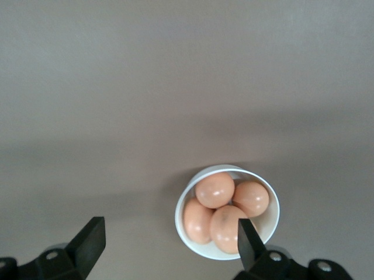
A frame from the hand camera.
depth of the egg @ 215,189: 24.1 cm
viewer distance to the bowl @ 181,204: 26.5 cm
larger camera distance the spot at 289,128 or the spot at 76,267: the spot at 289,128
the spot at 151,169 depth estimate: 28.4 cm
the spot at 178,191 z distance from camera: 29.2 cm
